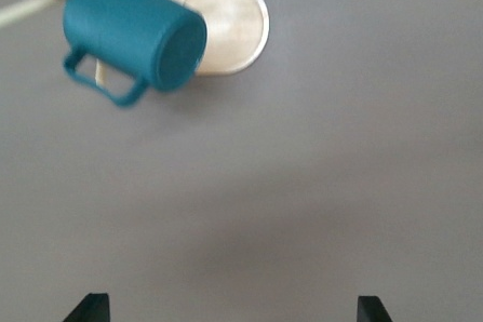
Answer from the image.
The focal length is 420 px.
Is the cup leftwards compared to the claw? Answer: yep
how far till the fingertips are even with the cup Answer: 6.9 inches
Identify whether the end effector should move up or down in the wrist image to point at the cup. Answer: up
